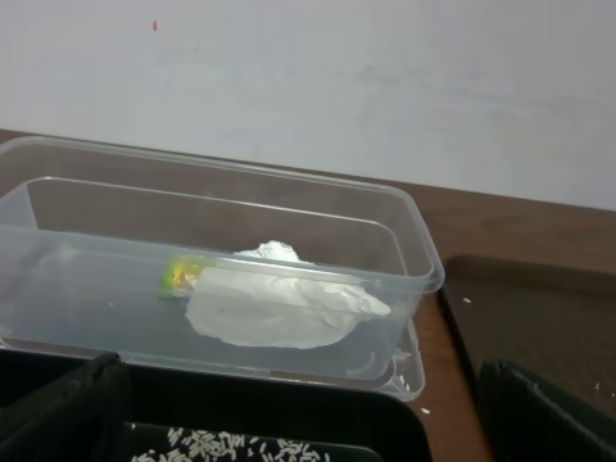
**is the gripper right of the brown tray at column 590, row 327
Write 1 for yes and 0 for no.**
0

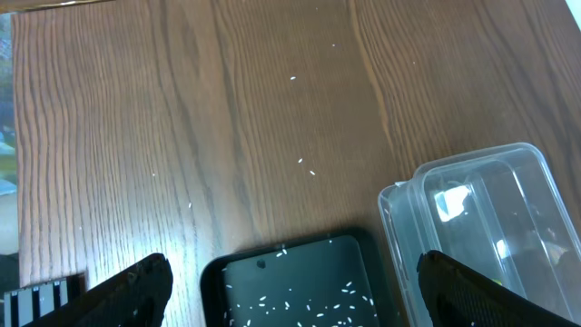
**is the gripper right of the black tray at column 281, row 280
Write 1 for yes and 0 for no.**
1

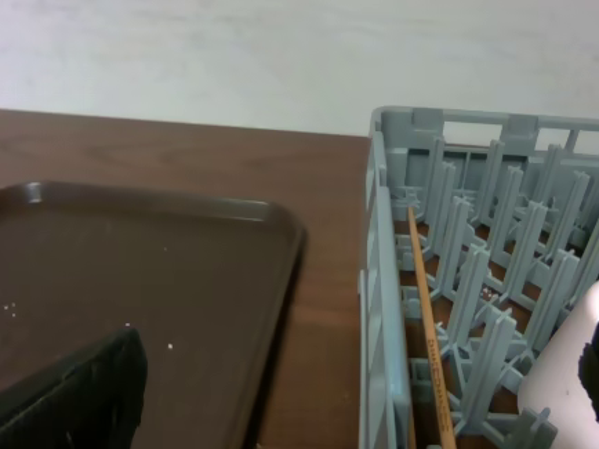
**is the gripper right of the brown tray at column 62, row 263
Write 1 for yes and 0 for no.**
1

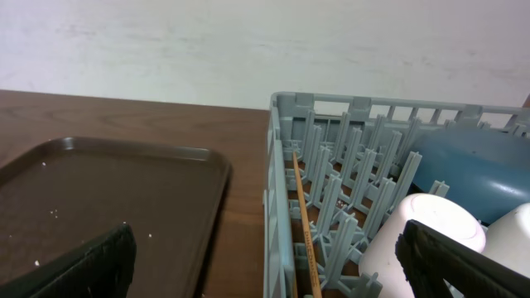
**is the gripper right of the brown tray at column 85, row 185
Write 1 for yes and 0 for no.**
1

